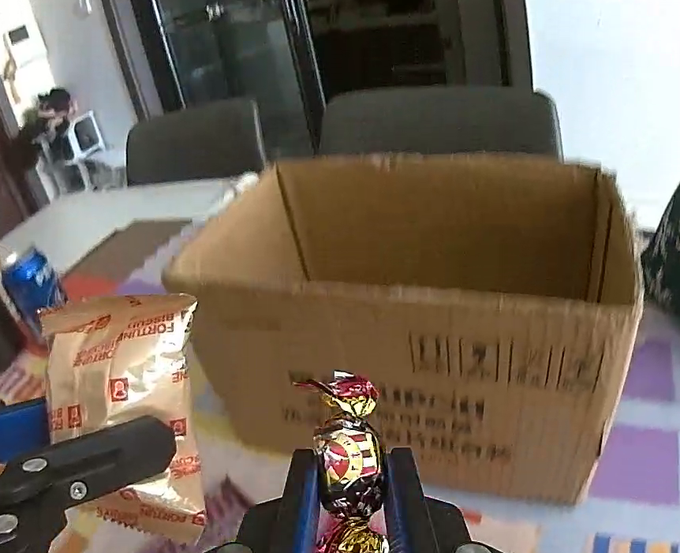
What's the range from the camera to the point at <143, 34>? Answer in cm. Just the number.
=> 173.4
Report the depth value at the point at <290, 267>. Answer in cm. Just the number.
=> 37.8
Report the depth value at the point at <656, 325>. Answer in cm. Just the number.
=> 34.0
how far away is the point at <20, 270> from the camera in this shot
Answer in cm. Just the number.
=> 45.5
Distance between the point at <311, 486> and the point at <620, 438> please
Answer in cm. Just the number.
=> 26.1
